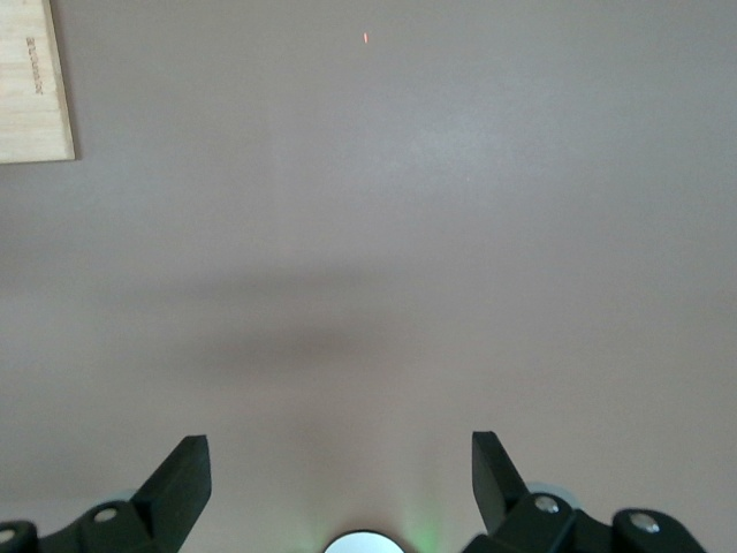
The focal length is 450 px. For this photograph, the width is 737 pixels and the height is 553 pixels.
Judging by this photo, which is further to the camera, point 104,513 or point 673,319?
point 673,319

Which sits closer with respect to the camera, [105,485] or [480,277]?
[480,277]

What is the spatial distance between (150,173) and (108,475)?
1.605 ft

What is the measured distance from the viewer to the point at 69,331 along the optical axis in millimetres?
672

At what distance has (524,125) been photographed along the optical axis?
1.964ft

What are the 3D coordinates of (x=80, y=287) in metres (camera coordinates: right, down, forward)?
(-0.435, 0.014, 0.659)

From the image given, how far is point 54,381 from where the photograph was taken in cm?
68.8

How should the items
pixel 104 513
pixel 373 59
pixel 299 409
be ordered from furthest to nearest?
pixel 299 409 → pixel 373 59 → pixel 104 513

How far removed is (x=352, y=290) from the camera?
25.49 inches

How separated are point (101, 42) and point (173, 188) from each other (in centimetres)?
21.1

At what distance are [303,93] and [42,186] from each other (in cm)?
40.0

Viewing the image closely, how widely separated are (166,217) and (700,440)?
864 mm

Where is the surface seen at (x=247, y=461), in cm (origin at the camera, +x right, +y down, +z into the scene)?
(-19.7, 29.0, 70.3)

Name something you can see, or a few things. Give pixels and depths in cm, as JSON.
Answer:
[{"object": "plain brown worktop", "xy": [439, 232], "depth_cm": 62.8}, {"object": "light bamboo cutting board", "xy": [31, 81], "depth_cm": 59.9}]

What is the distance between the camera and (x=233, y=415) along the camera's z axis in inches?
27.12

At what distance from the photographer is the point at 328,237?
0.634 meters

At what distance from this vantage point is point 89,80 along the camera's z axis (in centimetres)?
60.5

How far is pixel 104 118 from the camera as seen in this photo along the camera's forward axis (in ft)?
2.013
